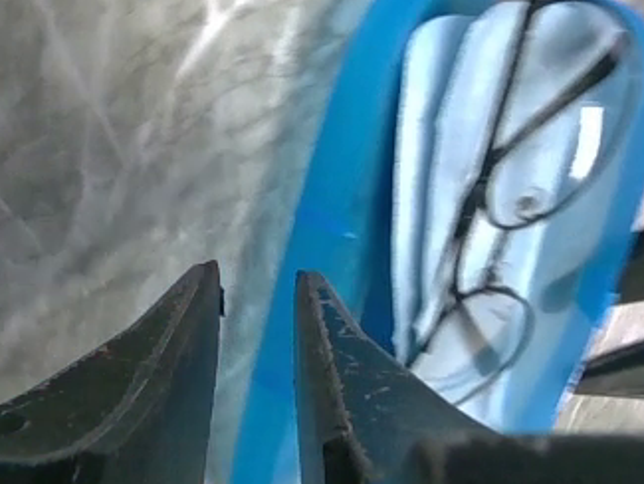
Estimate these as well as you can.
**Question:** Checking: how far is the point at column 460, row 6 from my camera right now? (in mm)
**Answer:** roughly 185 mm

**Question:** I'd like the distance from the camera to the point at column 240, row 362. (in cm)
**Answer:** roughly 20 cm

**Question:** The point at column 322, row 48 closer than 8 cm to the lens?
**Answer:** no

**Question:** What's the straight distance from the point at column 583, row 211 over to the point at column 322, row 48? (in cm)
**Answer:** roughly 9 cm

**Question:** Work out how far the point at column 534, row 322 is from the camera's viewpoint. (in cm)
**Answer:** roughly 23 cm

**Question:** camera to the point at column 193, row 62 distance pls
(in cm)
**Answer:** roughly 15 cm

